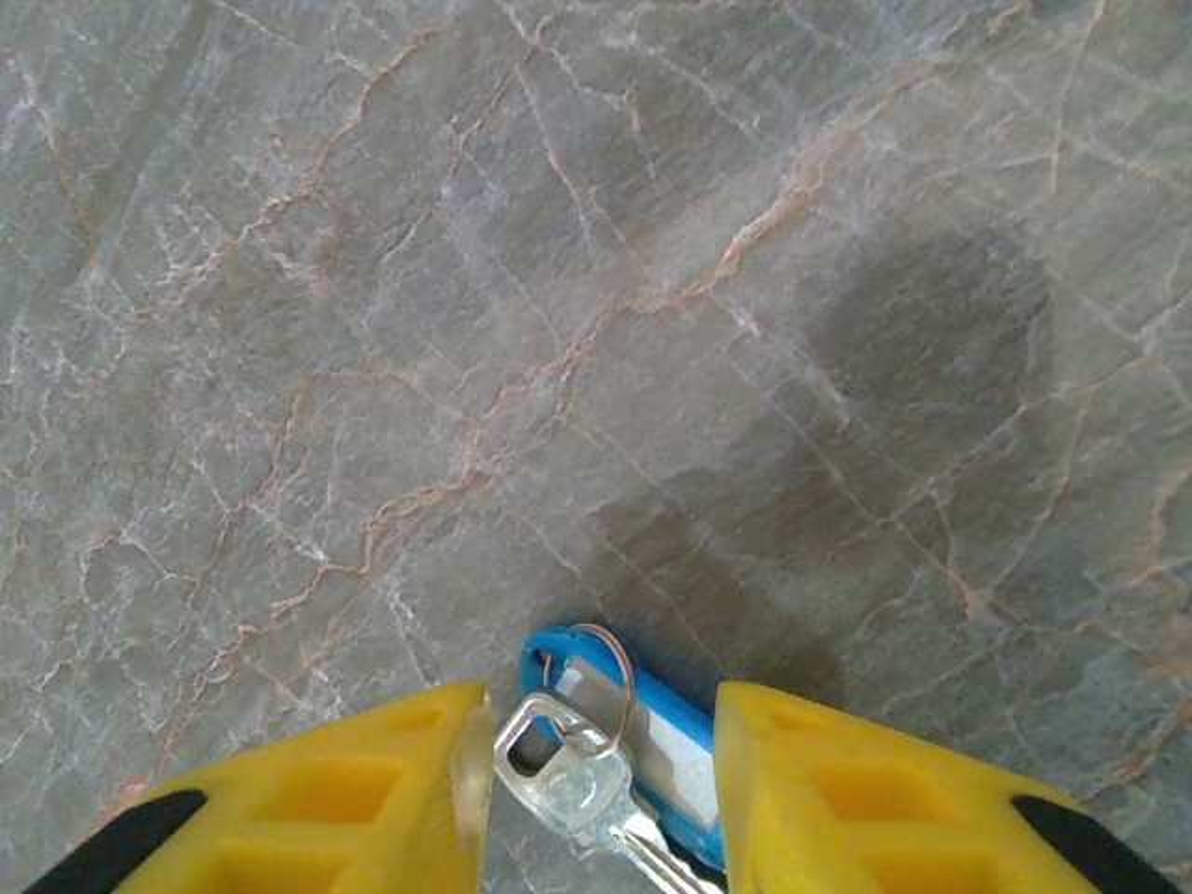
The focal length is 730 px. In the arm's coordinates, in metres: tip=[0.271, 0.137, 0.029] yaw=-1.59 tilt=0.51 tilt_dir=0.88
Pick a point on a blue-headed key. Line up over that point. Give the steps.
Blue-headed key: pixel (656, 742)
Spot straight below the gripper: (639, 675)
Error right in the picture: about 0.002 m
Error up in the picture: about -0.011 m
Picture right, in the arm's axes = (cos(yaw), sin(yaw)) = (cos(-1.59), sin(-1.59)) = (-0.019, -1.000)
Picture up, in the arm's axes = (-sin(yaw), cos(yaw)) = (1.000, -0.019)
Move = error right * picture right + error up * picture up = 0.002 * (-0.019, -1.000) + (-0.011) * (1.000, -0.019) = (-0.011, -0.002) m
New position = tip + move = (0.271, 0.137) + (-0.011, -0.002) = (0.260, 0.135) m
Length of the move = sqrt((-0.011)^2 + (-0.002)^2) = 0.011 m
Lined up before the move (within 0.02 m)? 0.011 < 0.02, so yes
